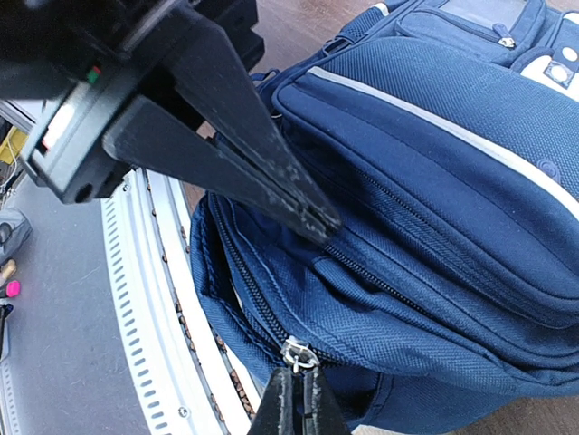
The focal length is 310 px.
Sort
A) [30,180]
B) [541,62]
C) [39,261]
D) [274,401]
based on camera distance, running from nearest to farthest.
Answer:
[274,401] → [541,62] → [39,261] → [30,180]

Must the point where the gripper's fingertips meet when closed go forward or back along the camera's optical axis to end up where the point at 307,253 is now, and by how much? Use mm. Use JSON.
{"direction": "forward", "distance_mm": 23}

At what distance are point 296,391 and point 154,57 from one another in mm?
101

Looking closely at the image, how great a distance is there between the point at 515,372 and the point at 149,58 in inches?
5.85

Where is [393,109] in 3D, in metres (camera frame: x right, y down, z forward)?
(0.058, -0.062, 0.165)

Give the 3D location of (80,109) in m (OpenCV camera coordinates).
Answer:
(-0.062, -0.031, 0.071)

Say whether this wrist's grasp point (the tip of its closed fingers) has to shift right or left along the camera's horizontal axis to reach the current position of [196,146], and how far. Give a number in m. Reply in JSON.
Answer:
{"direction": "left", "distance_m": 0.029}

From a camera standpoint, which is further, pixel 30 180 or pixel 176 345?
pixel 30 180

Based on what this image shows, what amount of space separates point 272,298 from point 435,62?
0.629 ft

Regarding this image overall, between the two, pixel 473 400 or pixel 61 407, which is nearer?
pixel 473 400

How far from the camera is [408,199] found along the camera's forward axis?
0.387 ft

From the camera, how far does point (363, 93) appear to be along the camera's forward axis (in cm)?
18.3

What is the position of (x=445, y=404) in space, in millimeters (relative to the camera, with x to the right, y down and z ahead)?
(63, 79, 100)

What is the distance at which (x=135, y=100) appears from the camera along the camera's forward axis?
7.2 centimetres

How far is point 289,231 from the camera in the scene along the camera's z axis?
0.120m

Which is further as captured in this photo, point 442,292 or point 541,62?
point 541,62

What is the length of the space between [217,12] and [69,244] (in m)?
0.415

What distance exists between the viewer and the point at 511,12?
20.4 centimetres

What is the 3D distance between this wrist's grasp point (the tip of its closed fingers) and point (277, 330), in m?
0.019

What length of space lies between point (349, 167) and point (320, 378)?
3.68 inches

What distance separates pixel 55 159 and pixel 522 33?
0.336 metres

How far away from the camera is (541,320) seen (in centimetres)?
8.5

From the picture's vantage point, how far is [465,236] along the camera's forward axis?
0.336 ft

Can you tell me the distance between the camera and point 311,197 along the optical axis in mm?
98

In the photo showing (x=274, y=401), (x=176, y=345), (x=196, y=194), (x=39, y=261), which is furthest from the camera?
(x=39, y=261)

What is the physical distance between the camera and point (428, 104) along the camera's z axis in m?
0.162

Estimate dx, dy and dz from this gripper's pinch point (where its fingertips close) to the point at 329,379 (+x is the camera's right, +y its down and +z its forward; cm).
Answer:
(1.1, 0.2, 0.3)
